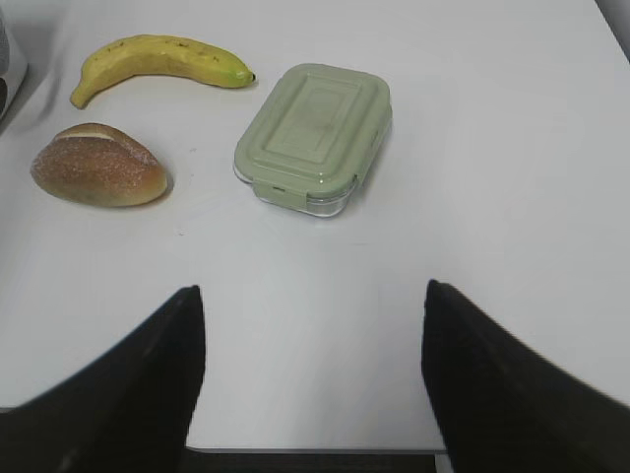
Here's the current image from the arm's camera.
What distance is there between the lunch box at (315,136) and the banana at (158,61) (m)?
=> ~0.235 m
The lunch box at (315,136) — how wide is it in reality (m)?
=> ~0.106 m
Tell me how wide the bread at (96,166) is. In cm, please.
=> ~7.0 cm
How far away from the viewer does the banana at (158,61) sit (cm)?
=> ~51.6 cm
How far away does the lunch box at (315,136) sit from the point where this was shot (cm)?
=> ~38.5 cm
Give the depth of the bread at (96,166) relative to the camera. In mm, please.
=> ~391 mm
